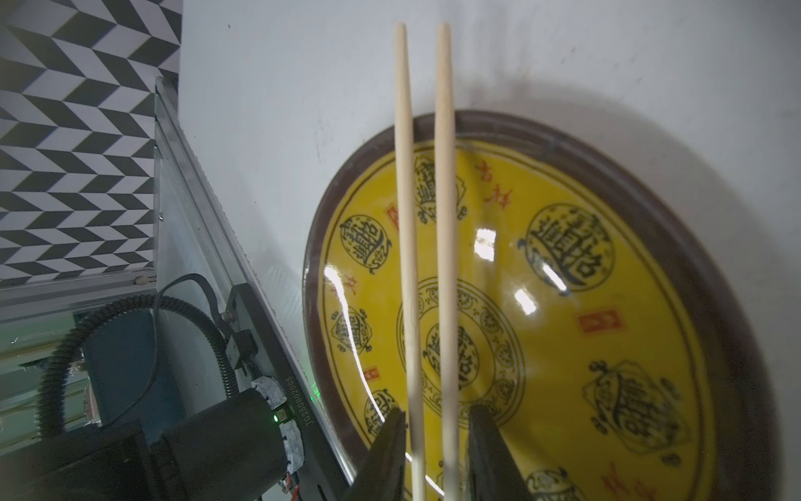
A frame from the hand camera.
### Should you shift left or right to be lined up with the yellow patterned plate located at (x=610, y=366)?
right

